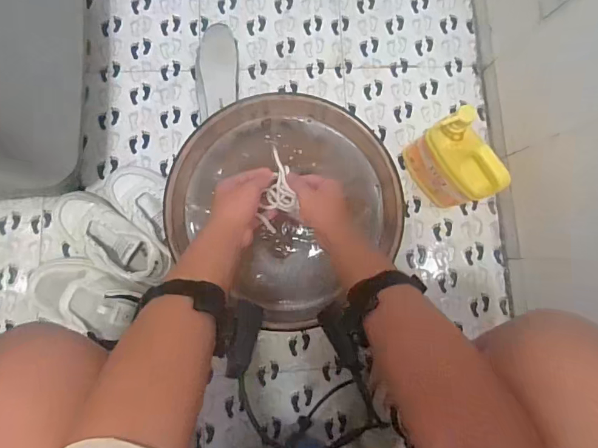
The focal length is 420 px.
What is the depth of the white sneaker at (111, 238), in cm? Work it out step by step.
Edge pixels: (57, 199), (160, 280)
Actual size across the view ≈ 23.7 cm
Size in the image = √((160 - 57)² + (280 - 199)²) = 131 px
Depth = focal length · actual size / size in the image = 420 · 23.7 / 131 = 76.0 cm
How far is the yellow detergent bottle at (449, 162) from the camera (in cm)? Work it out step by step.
Edge pixels: (442, 119), (486, 200)
Actual size across the view ≈ 16.3 cm
Size in the image = √((486 - 442)² + (200 - 119)²) = 92 px
Depth = focal length · actual size / size in the image = 420 · 16.3 / 92 = 74.4 cm
